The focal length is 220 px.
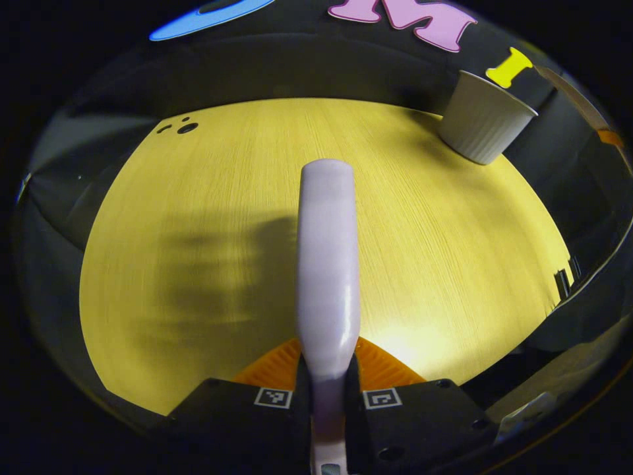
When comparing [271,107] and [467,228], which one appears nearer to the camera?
[467,228]

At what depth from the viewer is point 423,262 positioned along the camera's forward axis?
24.5 cm

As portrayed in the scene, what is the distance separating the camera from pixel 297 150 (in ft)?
1.09

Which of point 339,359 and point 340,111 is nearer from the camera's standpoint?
point 339,359

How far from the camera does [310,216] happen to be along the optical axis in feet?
0.40

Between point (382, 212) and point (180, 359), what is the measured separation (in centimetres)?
33.8

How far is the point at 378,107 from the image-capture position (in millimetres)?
464

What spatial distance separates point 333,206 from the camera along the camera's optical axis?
12.5cm

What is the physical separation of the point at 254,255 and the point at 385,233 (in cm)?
16.7

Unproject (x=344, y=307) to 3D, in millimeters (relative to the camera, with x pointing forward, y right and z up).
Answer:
(103, 14, -41)

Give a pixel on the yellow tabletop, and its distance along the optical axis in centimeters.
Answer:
[180,218], 25.5 centimeters

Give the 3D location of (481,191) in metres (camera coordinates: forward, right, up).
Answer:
(0.329, 0.339, 0.111)

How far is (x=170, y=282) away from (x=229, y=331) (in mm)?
103

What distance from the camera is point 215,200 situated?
273mm

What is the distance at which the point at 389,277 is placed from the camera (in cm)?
23.4

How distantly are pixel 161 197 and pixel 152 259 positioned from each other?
0.12 metres

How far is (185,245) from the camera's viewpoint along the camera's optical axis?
0.24m

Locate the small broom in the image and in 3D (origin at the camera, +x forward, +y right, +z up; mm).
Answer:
[329,264], at (112, 7, -16)

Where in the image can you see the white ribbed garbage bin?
(484, 119)

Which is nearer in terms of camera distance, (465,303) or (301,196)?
(301,196)
